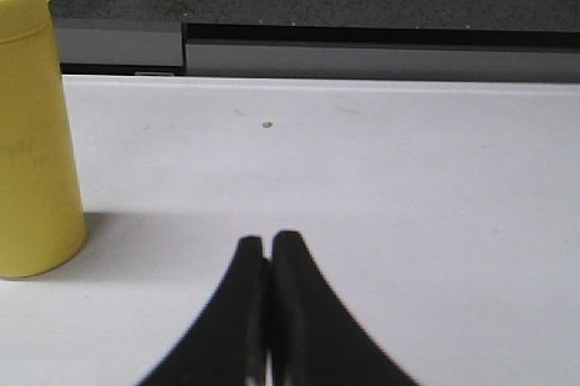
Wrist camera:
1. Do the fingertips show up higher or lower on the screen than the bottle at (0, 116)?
Lower.
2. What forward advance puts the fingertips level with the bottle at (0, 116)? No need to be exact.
Approx. 183 mm.
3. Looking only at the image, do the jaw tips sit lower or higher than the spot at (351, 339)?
Higher.
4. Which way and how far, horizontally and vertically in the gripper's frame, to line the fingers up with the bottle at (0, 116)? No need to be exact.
Left by 136 mm and down by 36 mm.
